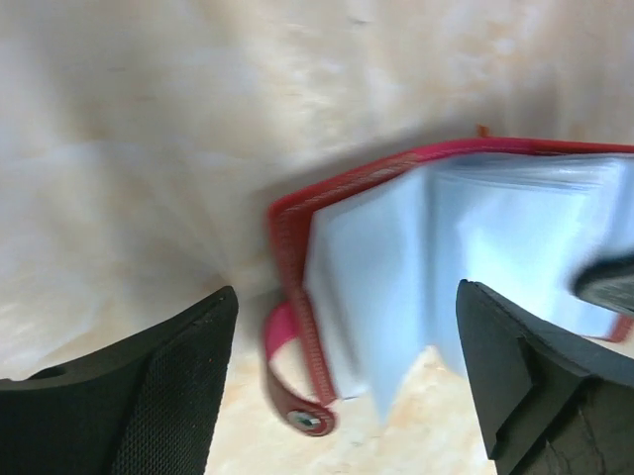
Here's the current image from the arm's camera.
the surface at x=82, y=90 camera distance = 0.116 meters
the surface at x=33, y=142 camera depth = 0.116 meters
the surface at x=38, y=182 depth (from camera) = 0.120 meters
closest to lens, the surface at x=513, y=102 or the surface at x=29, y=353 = the surface at x=29, y=353
